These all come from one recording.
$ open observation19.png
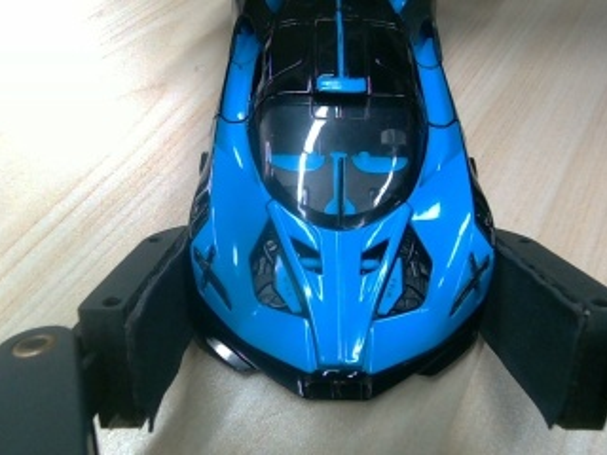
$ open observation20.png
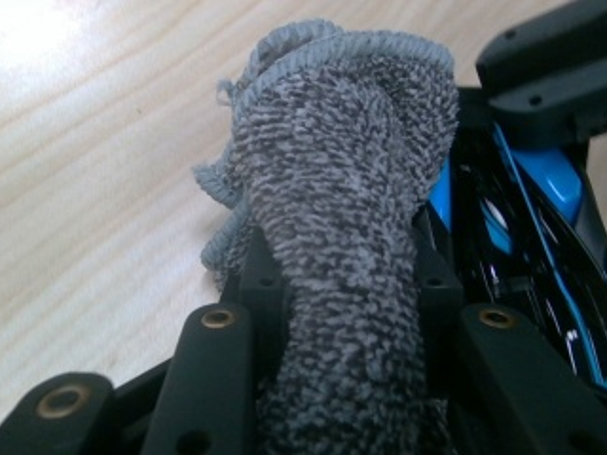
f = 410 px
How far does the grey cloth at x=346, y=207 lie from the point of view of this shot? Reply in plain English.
The grey cloth at x=346, y=207 has a depth from the camera of 7.0 centimetres.
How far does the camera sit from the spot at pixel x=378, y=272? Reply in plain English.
Relative to the camera, the spot at pixel x=378, y=272 sits at a depth of 6.7 centimetres.
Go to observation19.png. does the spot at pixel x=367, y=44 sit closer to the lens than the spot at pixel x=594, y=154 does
yes
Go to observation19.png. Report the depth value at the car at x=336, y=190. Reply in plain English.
The depth of the car at x=336, y=190 is 9.4 centimetres.
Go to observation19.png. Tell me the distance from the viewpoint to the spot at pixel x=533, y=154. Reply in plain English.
The spot at pixel x=533, y=154 appears at a camera distance of 13.4 centimetres.
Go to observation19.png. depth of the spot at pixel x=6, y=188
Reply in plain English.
The spot at pixel x=6, y=188 lies at roughly 12.2 centimetres from the camera.
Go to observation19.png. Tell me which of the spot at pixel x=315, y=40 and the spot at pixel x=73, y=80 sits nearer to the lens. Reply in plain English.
Comparing how far the spot at pixel x=315, y=40 and the spot at pixel x=73, y=80 are from the camera, the nearer is the spot at pixel x=315, y=40.
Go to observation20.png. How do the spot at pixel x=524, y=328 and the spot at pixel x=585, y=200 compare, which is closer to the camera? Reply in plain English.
Of the spot at pixel x=524, y=328 and the spot at pixel x=585, y=200, the camera is closer to the spot at pixel x=524, y=328.
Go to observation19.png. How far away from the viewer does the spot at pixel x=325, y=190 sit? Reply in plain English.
The spot at pixel x=325, y=190 lies at roughly 9.4 centimetres from the camera.
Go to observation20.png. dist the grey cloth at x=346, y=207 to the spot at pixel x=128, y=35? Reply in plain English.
From the grey cloth at x=346, y=207 to the spot at pixel x=128, y=35 it is 13.2 centimetres.
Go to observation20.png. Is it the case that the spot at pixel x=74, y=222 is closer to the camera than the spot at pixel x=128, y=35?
yes
